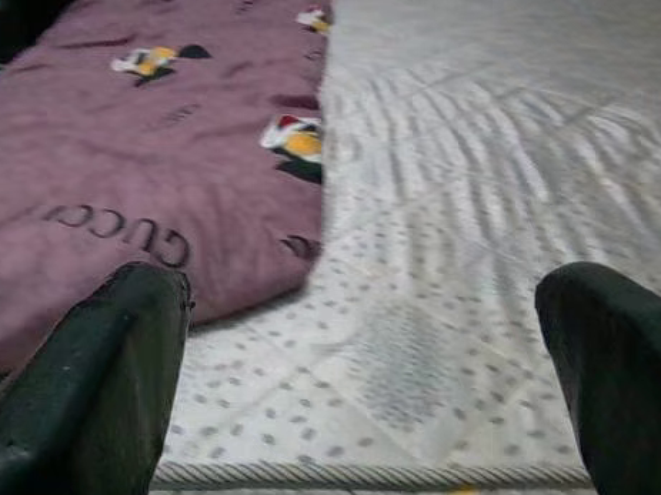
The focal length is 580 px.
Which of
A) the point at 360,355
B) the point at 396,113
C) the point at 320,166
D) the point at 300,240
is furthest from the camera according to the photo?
the point at 396,113

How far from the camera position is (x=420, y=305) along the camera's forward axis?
416mm

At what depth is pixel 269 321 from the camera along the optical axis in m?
0.40

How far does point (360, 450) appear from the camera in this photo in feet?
1.04

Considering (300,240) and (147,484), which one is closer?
(147,484)

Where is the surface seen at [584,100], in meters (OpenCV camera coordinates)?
(0.334, -0.193, 0.770)

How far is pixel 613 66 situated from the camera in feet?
2.94

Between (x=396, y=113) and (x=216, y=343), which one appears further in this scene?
(x=396, y=113)

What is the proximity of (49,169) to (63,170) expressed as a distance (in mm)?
14

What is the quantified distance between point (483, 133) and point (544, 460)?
1.442 feet

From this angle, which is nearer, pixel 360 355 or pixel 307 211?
pixel 360 355

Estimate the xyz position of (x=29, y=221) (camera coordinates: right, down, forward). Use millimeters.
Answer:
(-187, -16, 359)

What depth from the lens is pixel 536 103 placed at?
0.76 meters

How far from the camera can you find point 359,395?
34.7 cm

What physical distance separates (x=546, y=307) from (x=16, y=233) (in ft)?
1.10

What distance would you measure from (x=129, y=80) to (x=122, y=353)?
758mm

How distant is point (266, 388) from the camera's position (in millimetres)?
349

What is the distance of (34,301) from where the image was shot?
1.070 ft

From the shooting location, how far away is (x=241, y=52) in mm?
833

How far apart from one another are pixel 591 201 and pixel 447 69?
0.39m

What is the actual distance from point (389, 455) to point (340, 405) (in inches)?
1.64

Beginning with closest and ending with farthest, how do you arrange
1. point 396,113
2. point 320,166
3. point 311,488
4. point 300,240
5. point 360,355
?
1. point 311,488
2. point 360,355
3. point 300,240
4. point 320,166
5. point 396,113

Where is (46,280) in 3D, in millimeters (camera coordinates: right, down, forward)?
(-163, 19, 332)
